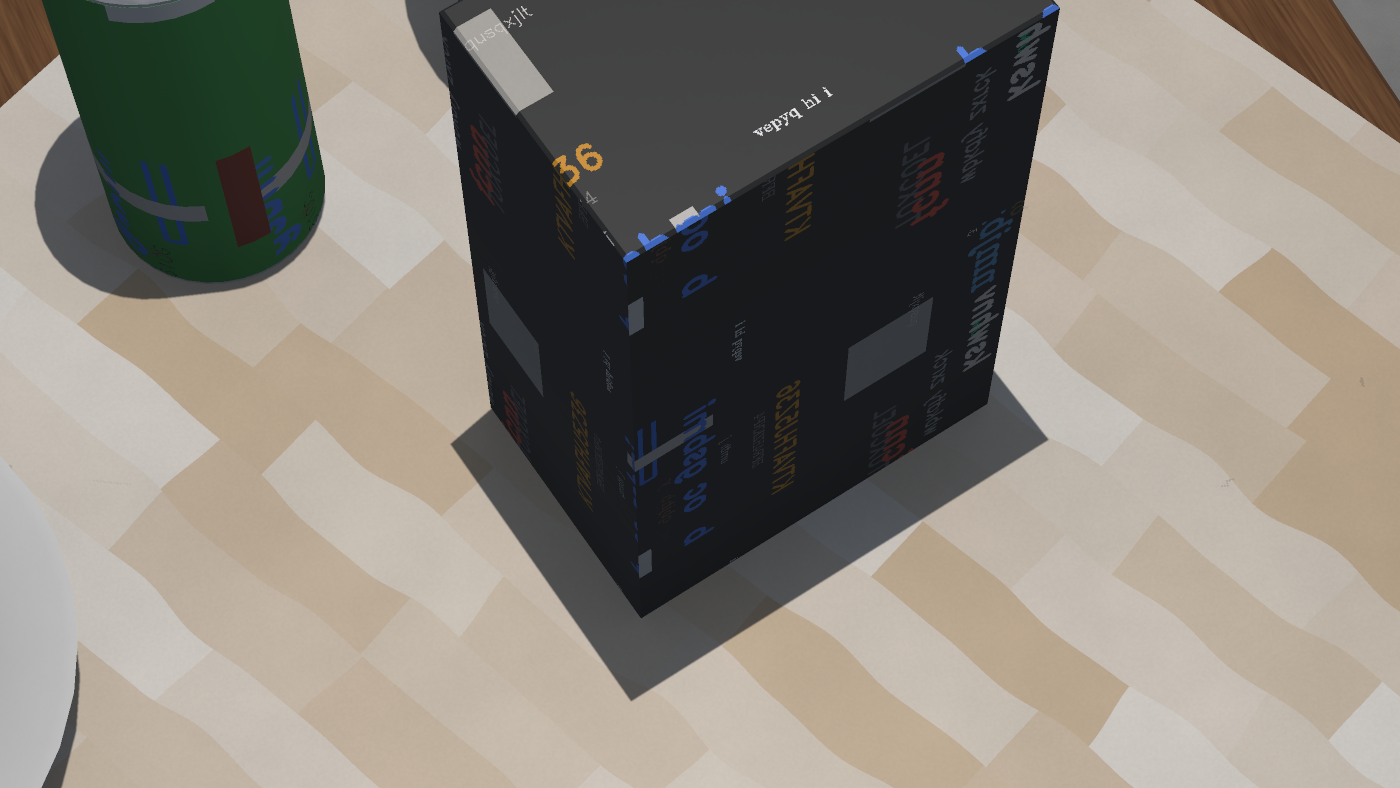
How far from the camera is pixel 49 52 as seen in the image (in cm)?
84.0

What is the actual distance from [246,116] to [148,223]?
0.173ft

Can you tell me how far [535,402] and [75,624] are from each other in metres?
0.117

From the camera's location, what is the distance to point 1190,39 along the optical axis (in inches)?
33.10

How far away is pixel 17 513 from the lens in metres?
0.763

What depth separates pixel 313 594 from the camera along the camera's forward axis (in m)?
0.774

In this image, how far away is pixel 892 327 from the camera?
0.718m

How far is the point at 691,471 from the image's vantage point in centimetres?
71.5

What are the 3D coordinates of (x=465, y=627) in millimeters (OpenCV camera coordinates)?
(-55, 55, 770)

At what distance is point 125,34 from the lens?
703mm

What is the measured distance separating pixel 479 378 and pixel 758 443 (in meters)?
0.100

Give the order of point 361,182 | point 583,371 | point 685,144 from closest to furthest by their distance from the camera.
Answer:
point 685,144 → point 583,371 → point 361,182

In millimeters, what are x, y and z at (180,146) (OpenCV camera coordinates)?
(-118, -56, 745)

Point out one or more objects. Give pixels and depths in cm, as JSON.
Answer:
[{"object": "box", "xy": [737, 248], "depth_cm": 63.6}]

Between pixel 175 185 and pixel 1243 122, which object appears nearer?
pixel 175 185

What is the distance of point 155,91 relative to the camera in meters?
0.723

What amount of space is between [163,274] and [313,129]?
55mm

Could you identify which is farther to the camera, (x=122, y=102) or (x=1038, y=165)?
(x=1038, y=165)
